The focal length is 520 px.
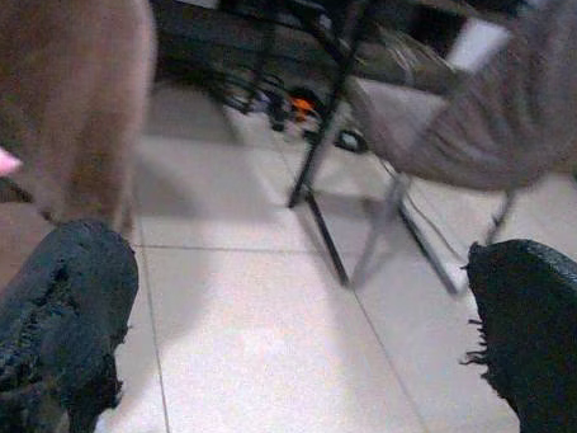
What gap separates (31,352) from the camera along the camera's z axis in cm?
6.5

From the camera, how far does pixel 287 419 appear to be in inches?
41.37

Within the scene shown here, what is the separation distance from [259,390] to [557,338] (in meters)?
1.064

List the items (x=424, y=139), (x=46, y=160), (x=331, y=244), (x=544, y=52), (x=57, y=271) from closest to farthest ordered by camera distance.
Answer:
(x=57, y=271) → (x=46, y=160) → (x=544, y=52) → (x=424, y=139) → (x=331, y=244)

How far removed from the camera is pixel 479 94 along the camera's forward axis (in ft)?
3.573

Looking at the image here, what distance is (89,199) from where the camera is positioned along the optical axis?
684 mm

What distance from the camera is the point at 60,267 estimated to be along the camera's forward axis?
7.5 cm

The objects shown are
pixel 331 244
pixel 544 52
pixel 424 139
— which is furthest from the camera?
pixel 331 244

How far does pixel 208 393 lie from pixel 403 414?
441mm

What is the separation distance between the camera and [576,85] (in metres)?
1.043

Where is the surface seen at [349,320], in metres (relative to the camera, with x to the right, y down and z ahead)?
(0.153, 0.264, 1.341)

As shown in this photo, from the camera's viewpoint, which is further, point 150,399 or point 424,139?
point 424,139

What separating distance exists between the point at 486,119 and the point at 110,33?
0.796 m

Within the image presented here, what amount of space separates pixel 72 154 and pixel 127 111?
0.295ft

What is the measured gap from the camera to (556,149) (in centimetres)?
122.3

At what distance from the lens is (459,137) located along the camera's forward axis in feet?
3.820

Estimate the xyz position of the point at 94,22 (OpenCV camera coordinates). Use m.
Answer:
(-0.261, -0.260, 0.682)

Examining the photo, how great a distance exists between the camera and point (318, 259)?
149.6 centimetres

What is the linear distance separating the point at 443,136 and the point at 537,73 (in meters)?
0.226

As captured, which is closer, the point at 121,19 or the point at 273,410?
the point at 121,19

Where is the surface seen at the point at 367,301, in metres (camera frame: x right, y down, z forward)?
(0.210, 0.229, 1.424)

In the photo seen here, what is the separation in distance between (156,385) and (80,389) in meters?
1.013
